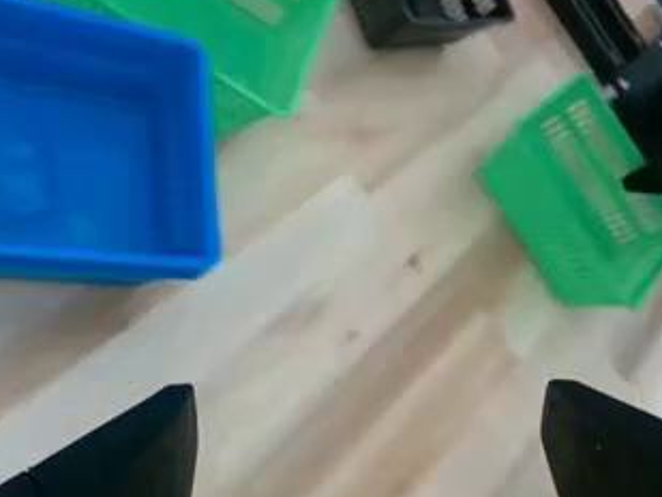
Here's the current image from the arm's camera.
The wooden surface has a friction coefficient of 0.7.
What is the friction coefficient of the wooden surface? 0.7
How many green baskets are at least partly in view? Two green baskets are at least partly in view.
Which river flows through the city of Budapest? The Danube flows through Budapest.
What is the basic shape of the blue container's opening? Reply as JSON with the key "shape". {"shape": "rectangular"}
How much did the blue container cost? The photo can't tell us what the blue container cost.
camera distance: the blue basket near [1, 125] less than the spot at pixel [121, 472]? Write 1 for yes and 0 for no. 0
